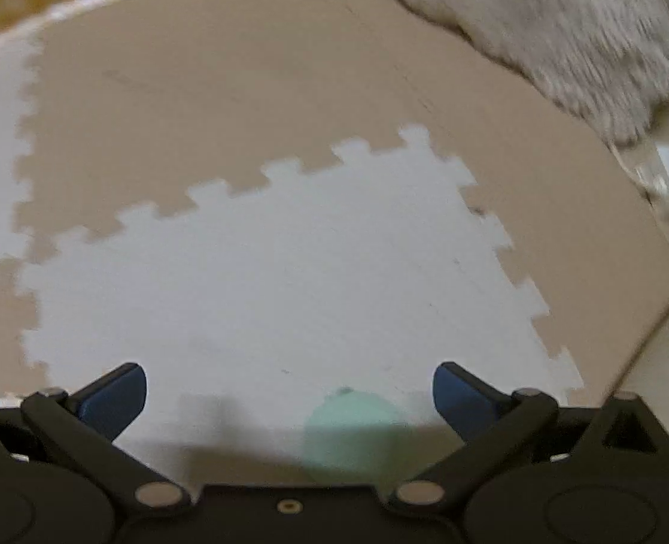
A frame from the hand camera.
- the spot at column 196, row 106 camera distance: 29.5 cm.
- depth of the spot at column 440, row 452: 20.9 cm.
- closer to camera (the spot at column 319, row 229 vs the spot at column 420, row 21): The spot at column 319, row 229.
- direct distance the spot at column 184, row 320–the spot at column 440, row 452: 15.1 cm.
